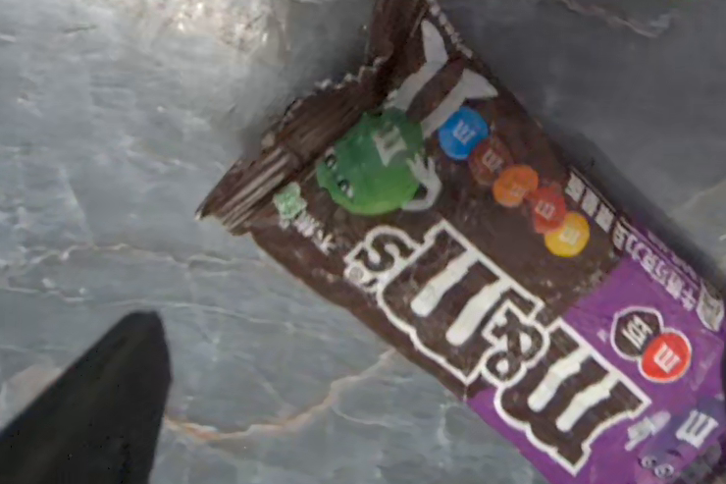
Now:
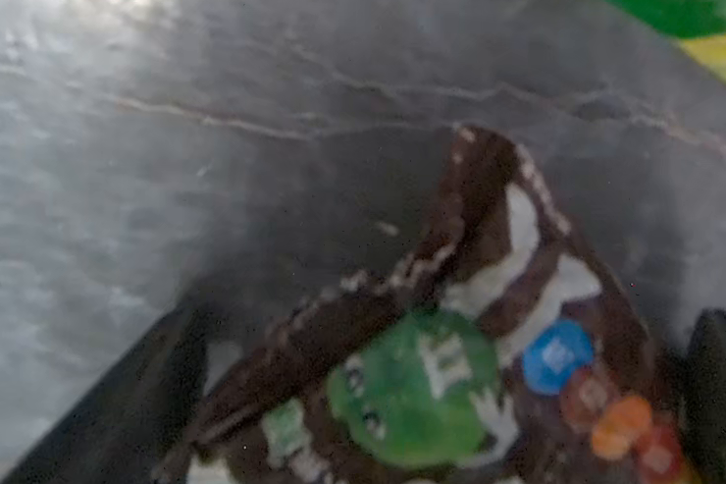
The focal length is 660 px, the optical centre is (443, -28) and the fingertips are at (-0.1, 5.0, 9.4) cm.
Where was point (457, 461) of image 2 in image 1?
[402, 207]
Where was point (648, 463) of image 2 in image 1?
[539, 212]
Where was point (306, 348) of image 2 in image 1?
[297, 136]
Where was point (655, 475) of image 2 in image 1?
[545, 221]
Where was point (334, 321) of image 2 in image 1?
[313, 114]
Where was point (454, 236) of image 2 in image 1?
[387, 52]
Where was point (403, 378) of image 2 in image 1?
[362, 155]
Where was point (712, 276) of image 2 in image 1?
[608, 119]
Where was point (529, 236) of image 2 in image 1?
[439, 54]
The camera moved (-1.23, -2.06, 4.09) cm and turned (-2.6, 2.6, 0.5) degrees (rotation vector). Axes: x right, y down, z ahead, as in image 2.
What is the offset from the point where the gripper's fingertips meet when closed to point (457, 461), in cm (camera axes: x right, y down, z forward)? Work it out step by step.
In image 1: (402, 207)
Lens distortion: small
Without the rotation = (402, 207) rotated by (2.6, -2.6, -0.5) degrees = (375, 175)
Shift in y = 175 − 461 = -286 px
Pixels from centre = 175 − (-28) = 203 px
Depth = (focal length × move down − pixels from centre × move ahead) / shift = (660 × (-2.06) − 203 × 4.09) / (-286) = (-1359.6 − 830.27) / (-286) = -2189.87 / (-286) = 7.7 cm
Right of the camera ≈ 0.2 cm
Down from the camera ≈ 5.3 cm
From the fingertips = (right, down, depth) − fingertips = (0.2, 5.3, 7.7) − (-0.1, 5.0, 9.4) = (0.3, 0.3, -1.7) cm
Between the fingers? yes
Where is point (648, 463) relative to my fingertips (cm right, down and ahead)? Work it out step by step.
In image 1: (539, 212)
Lens distortion: small
Without the rotation = (539, 212) rotated by (2.6, -2.6, -0.5) degrees = (509, 177)
Shift in y = 177 − 463 = -286 px
Pixels from centre = 177 − (-28) = 205 px
Depth = (focal length × move down − pixels from centre × move ahead) / shift = (660 × (-2.06) − 205 × 4.09) / (-286) = (-1359.6 − 838.45) / (-286) = -2198.05 / (-286) = 7.7 cm
Right of the camera ≈ 2.4 cm
Down from the camera ≈ 5.4 cm
From the fingertips = (right, down, depth) − fingertips = (2.4, 5.4, 7.7) − (-0.1, 5.0, 9.4) = (2.5, 0.4, -1.7) cm
Between the fingers? maybe
